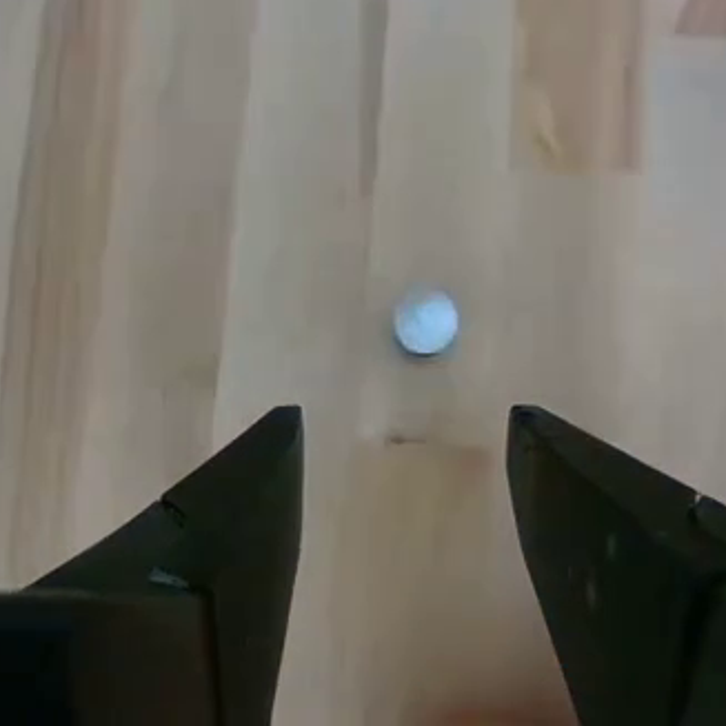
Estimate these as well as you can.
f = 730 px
the round cap grasp width (inches): 0.8
